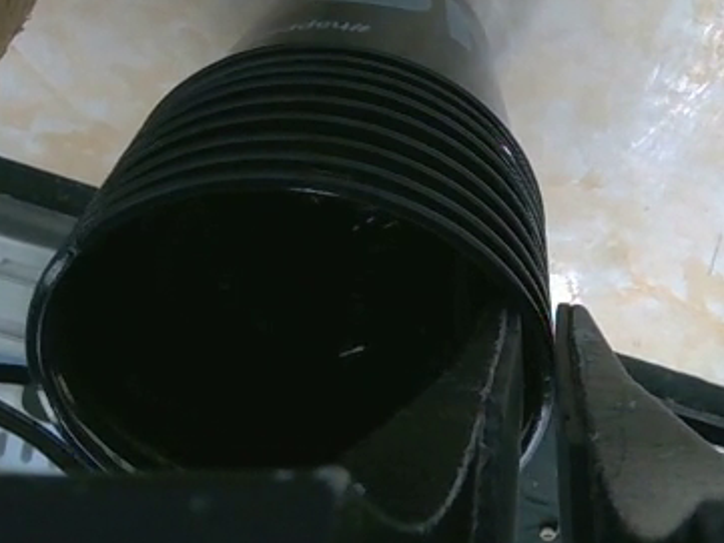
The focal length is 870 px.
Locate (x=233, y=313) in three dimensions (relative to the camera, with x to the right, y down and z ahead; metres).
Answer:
(-0.026, 0.009, 0.197)

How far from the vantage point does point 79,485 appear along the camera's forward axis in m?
0.04

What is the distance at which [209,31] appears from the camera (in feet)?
0.88

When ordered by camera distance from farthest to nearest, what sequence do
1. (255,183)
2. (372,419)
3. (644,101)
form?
(644,101) > (255,183) > (372,419)

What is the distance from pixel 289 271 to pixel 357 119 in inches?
2.52

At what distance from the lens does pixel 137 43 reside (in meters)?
0.27

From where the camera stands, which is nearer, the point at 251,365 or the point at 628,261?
the point at 251,365

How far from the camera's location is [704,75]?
254 millimetres

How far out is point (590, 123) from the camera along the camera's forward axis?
271 millimetres

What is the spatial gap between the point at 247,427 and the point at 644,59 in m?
0.16

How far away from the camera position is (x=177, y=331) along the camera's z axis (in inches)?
7.46

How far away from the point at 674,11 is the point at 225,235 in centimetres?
14.7

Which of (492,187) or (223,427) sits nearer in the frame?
(492,187)

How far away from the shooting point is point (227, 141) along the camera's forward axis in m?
0.14

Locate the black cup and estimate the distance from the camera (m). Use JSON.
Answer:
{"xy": [315, 233], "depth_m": 0.207}

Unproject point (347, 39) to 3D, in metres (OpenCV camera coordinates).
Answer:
(-0.002, -0.047, 0.177)

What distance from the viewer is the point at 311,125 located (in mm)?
146

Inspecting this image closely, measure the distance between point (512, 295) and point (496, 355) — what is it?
2.7 cm
